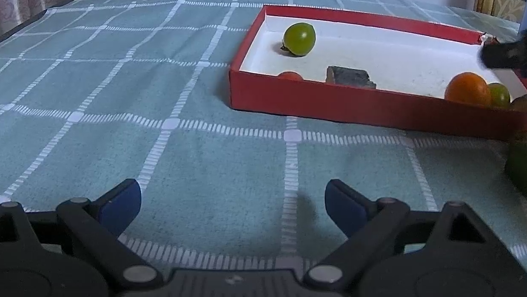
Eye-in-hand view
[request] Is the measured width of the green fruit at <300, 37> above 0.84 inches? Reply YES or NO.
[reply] YES
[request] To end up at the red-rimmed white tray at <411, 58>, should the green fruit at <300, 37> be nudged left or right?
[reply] right
